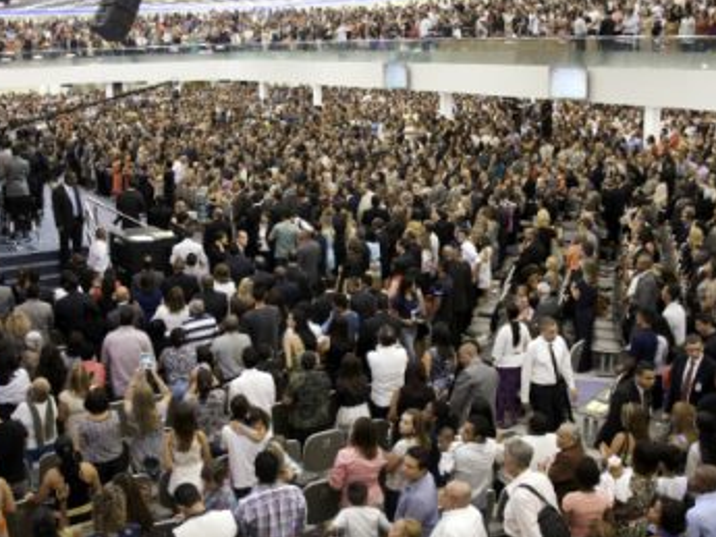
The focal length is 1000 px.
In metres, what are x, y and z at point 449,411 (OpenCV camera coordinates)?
(0.66, 1.03, 7.23)

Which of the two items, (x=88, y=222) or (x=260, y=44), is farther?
(x=260, y=44)

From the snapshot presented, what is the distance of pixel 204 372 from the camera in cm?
696

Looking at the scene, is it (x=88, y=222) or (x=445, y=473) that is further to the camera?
(x=88, y=222)

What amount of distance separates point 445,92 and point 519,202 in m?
13.6

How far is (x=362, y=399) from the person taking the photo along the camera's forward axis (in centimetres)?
763

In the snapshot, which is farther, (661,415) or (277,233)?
(277,233)

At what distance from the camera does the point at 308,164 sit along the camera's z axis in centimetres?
1924

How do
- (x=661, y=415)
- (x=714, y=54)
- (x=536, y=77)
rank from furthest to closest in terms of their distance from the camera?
(x=536, y=77)
(x=714, y=54)
(x=661, y=415)

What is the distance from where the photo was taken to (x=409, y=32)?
1186 inches

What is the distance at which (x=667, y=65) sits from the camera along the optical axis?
2063cm

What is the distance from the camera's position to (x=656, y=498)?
18.6 feet

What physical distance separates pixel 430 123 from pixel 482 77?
7.44 ft

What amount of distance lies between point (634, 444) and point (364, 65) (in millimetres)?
26185

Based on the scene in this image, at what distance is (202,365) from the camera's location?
7.21 metres

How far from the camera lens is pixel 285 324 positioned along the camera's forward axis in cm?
976

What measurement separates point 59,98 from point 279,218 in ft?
104

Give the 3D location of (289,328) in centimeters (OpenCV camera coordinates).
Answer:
(-60, 53, 874)

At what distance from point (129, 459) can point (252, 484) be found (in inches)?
40.7

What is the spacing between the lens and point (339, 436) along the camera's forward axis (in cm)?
734

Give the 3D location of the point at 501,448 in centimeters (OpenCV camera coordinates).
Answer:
(91, 115, 642)

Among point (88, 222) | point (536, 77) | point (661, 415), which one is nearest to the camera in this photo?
point (661, 415)

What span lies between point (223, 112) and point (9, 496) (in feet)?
93.0
